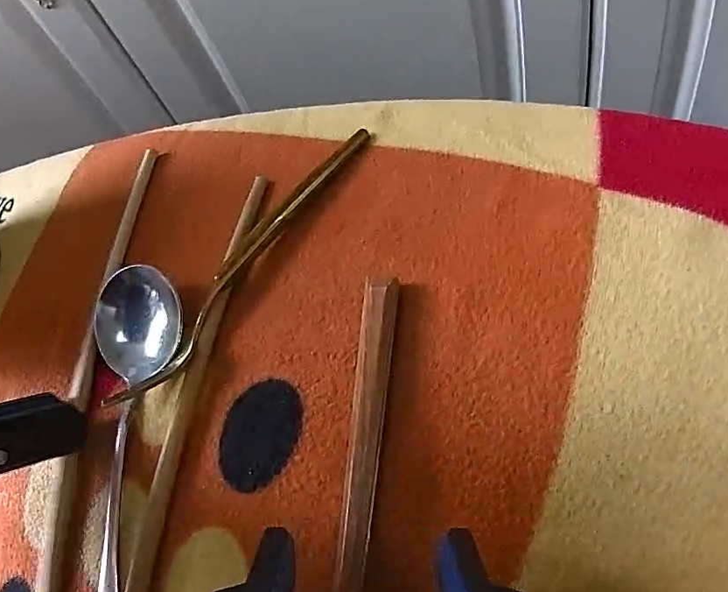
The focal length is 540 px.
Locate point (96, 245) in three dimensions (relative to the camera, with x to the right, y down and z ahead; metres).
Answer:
(-0.124, -0.028, 0.231)

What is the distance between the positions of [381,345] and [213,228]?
0.093 metres

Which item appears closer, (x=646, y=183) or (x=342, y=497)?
(x=342, y=497)

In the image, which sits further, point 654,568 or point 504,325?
point 504,325

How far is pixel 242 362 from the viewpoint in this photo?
0.580 ft

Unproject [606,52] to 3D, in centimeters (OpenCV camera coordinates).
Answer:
(21.0, -22.6, 41.1)

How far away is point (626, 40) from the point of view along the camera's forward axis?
0.394 meters

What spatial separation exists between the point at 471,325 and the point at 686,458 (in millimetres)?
76

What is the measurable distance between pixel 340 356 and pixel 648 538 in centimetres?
10.7

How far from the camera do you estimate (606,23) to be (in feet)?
1.262

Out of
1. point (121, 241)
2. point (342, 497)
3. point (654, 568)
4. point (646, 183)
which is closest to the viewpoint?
point (654, 568)

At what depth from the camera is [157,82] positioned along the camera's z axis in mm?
530

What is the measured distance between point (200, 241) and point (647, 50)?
1.357 feet

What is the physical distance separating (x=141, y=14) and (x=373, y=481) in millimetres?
502

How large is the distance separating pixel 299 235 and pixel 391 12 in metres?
0.328

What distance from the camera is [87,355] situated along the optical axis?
19.3cm

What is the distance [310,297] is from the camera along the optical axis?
0.601 feet

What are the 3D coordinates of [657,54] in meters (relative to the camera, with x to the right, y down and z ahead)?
(0.253, -0.228, 0.394)

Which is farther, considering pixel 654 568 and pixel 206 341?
pixel 206 341

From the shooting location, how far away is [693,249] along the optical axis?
159mm

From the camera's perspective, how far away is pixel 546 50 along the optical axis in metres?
0.429

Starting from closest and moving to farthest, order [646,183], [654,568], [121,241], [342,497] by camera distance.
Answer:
1. [654,568]
2. [342,497]
3. [646,183]
4. [121,241]

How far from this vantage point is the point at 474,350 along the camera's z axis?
0.523 ft
